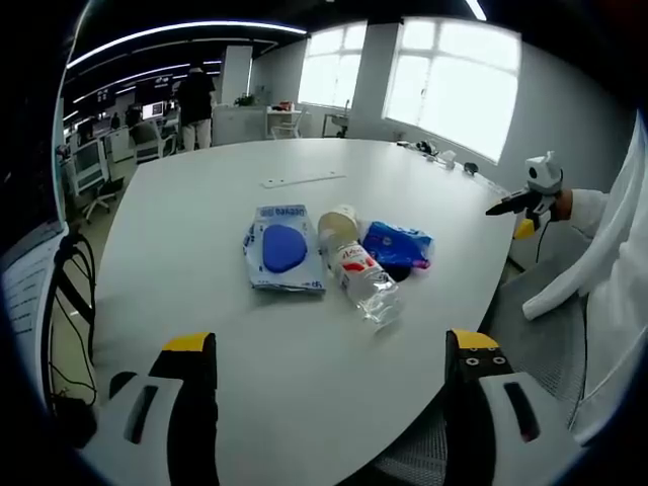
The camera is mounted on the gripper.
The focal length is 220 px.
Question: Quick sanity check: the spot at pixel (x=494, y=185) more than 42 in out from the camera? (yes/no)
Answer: Yes

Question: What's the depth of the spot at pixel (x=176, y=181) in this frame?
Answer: 52.8 cm

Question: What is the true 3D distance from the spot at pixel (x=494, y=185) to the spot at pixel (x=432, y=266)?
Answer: 158.0 cm

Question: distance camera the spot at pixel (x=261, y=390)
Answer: 17.7 cm

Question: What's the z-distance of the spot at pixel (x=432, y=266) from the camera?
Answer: 38.7 cm

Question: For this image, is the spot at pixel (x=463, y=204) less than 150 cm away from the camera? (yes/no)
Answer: Yes

